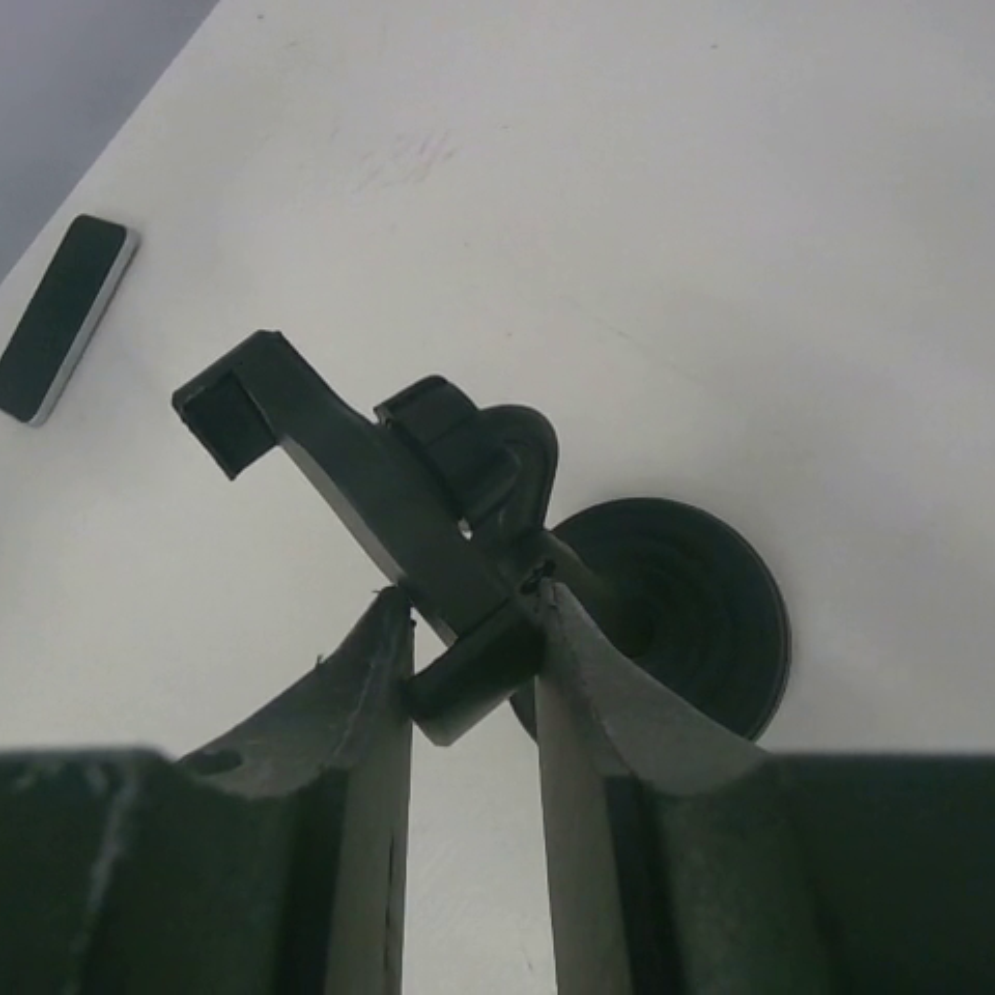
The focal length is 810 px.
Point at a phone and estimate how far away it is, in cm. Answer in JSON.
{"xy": [73, 295], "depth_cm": 53.3}
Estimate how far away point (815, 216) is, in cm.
34.1
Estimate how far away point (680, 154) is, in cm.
37.8
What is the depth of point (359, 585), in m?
0.383
